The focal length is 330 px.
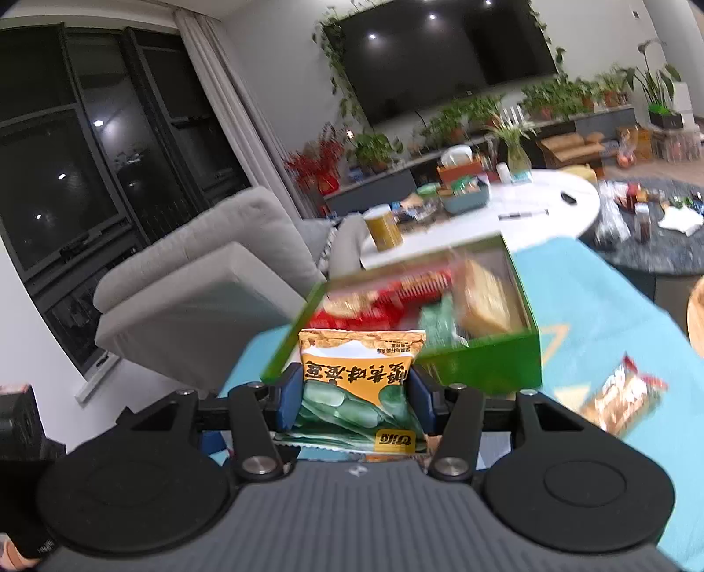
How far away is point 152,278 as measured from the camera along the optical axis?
0.60 metres

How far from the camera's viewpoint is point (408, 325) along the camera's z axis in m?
0.36

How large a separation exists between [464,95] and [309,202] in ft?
4.80

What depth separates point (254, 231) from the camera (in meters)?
0.58

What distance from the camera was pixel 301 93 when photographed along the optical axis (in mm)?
2164

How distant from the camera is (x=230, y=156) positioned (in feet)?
7.14

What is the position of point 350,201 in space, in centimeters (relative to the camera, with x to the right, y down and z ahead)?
(-3.4, -66.8, 236.7)

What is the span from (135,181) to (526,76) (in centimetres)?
266.8

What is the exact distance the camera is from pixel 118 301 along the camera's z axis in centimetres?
63.6

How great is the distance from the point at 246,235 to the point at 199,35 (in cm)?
233.5

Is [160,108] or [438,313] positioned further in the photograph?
[160,108]

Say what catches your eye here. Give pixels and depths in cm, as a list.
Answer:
- wrapped bread snack (625,401): 17.0 cm
- grey sofa (198,282): 51.0 cm
- yellow can (384,228): 91.5 cm
- blue table (594,308): 28.7 cm
- white round table (528,216): 75.1 cm

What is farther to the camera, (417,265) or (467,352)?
(417,265)

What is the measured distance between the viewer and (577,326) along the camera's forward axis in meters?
0.28

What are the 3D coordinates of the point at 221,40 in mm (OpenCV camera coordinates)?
(-1061, -1987, 1851)

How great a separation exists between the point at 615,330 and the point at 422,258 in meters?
0.26

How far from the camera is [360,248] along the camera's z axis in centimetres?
102.9

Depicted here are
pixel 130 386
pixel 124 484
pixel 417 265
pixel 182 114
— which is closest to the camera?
pixel 124 484
